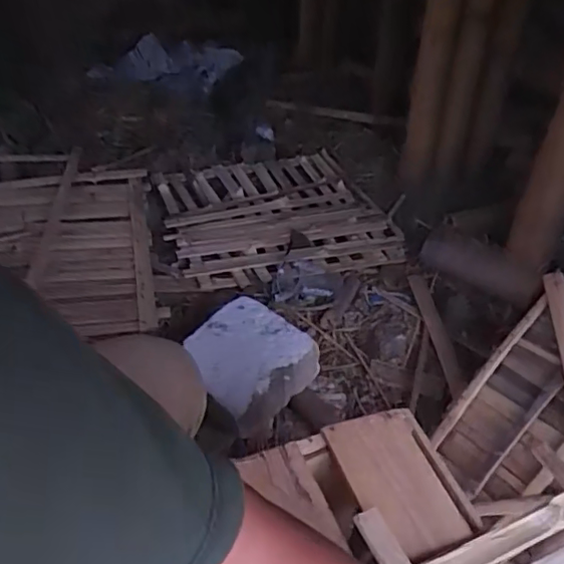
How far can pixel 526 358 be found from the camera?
0.912 m

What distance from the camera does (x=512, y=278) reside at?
1.279 metres

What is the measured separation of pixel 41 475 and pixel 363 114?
5.052 ft

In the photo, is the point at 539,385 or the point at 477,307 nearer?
the point at 539,385

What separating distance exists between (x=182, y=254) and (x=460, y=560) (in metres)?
0.829

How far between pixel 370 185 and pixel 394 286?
1.230 ft

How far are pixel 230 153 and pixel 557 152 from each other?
0.728 metres

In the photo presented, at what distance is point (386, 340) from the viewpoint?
3.713 feet

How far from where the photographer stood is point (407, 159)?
1.551 m

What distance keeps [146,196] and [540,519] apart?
1.003m

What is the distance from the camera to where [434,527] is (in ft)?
1.797

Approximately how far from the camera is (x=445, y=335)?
113.2 centimetres

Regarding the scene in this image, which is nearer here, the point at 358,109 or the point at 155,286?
the point at 155,286

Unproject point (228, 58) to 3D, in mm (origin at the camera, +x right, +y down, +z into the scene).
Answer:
(-147, -612, 1624)

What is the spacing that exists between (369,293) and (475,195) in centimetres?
67.0

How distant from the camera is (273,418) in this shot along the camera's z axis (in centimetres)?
98.7

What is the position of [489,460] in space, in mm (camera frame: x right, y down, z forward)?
(298, 256, 854)

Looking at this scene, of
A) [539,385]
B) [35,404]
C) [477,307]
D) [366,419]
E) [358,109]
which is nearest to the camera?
[35,404]

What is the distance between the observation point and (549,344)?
0.903m

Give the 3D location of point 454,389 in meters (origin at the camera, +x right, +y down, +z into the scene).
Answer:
(0.307, 0.192, 1.056)

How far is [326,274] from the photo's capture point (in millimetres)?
1218

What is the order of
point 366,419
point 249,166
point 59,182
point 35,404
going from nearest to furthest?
point 35,404
point 366,419
point 59,182
point 249,166

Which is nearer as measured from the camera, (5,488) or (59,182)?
(5,488)
